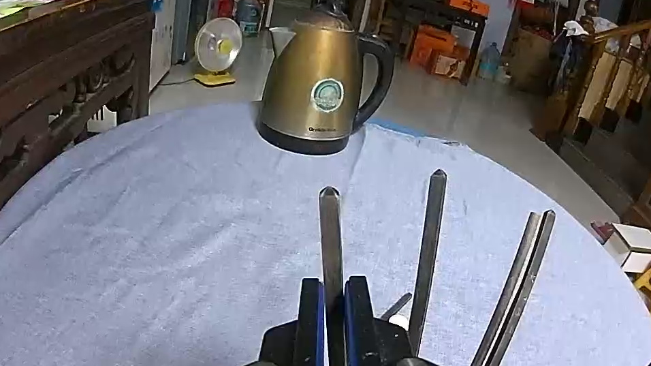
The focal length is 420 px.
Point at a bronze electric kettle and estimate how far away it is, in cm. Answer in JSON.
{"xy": [310, 110], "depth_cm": 62.4}
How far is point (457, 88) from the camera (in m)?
3.913
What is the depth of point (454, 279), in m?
0.460
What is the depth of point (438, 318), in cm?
40.1
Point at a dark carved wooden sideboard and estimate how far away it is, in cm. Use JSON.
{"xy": [14, 90], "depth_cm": 38.9}
